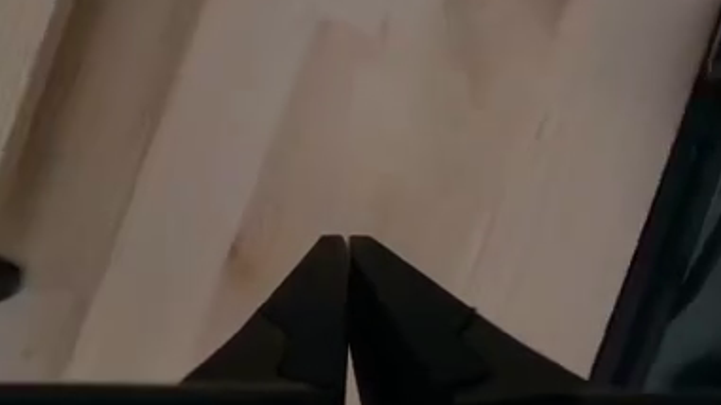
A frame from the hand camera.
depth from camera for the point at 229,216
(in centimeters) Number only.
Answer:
24.5
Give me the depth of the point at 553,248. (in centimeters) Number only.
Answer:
25.4
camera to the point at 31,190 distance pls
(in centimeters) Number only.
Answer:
23.9
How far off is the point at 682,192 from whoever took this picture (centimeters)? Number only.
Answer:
25.6
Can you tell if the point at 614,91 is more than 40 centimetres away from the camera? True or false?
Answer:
false
